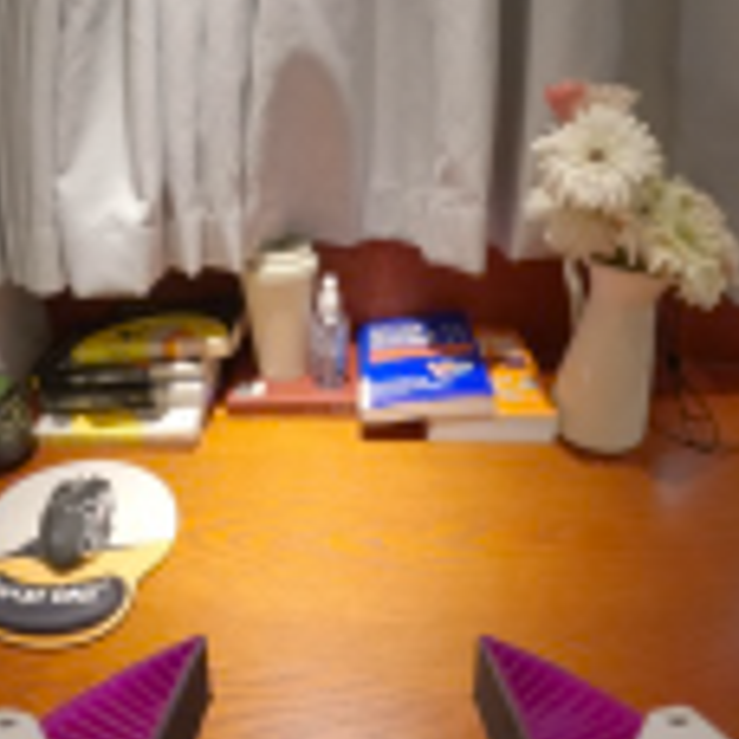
Point (716, 722) or point (677, 236): which one is nearer the camera?
Point (716, 722).
Which is closer to the camera if you compare point (158, 560) and point (333, 340)?
Point (158, 560).
I want the one farther from the camera, point (48, 340) or point (281, 521).
Point (48, 340).
Compute the depth of point (55, 729) in camera coordinates.
Roughly 3.4 in.
Judging from the image, how far is point (48, 340) from point (333, 340)?
Roughly 18.5 in.
